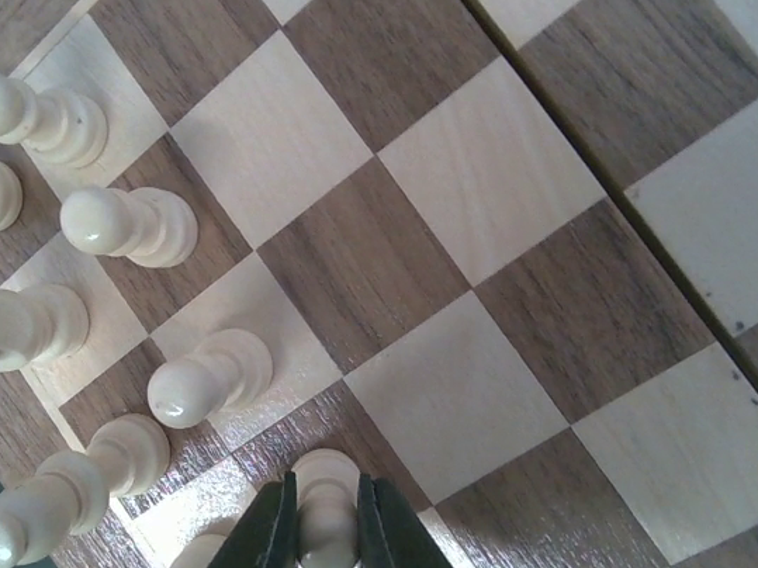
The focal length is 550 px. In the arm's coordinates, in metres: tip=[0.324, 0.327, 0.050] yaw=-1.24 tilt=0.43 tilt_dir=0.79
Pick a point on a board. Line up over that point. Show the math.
Board: pixel (453, 290)
Where the gripper would land: (328, 507)
Error right in the picture ≈ 0.021 m
Error up in the picture ≈ 0.037 m
Picture right, in the arm's axes = (cos(yaw), sin(yaw)) = (cos(-1.24), sin(-1.24)) = (0.325, -0.946)
Picture up, in the arm's axes = (-sin(yaw), cos(yaw)) = (0.946, 0.325)
Move = error right * picture right + error up * picture up = 0.021 * (0.325, -0.946) + 0.037 * (0.946, 0.325) = (0.042, -0.008) m
Goal = tip + move = (0.324, 0.327) + (0.042, -0.008) = (0.366, 0.319) m
Length of the move = sqrt(0.042^2 + (-0.008)^2) = 0.043 m
Lined up before moving (within 0.02 m)? 0.043 >= 0.02, so no
